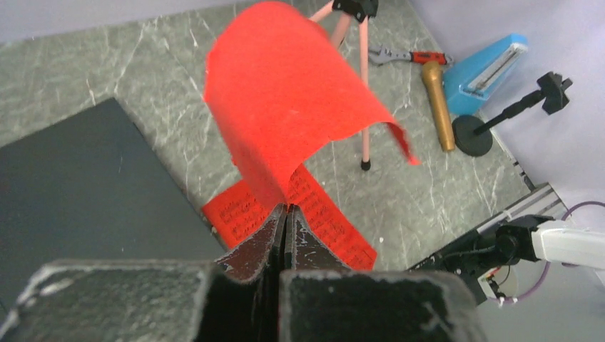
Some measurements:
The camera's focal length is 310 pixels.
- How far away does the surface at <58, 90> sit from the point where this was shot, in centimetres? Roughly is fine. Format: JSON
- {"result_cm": 56}
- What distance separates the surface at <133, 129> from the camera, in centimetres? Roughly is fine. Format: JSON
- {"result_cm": 53}
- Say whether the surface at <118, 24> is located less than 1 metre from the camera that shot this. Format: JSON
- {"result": true}
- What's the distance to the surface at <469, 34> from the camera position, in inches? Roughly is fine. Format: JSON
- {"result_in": 31}
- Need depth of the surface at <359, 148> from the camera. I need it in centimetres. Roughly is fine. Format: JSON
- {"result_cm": 67}
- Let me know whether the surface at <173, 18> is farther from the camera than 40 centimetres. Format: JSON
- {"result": true}
